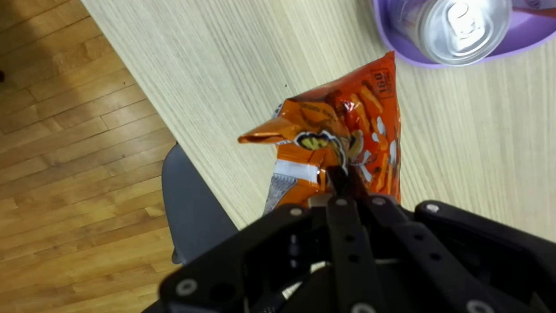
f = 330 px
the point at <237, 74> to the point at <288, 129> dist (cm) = 21.5
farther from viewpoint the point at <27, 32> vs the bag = point at <27, 32>
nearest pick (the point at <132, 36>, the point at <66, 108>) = point at <132, 36>
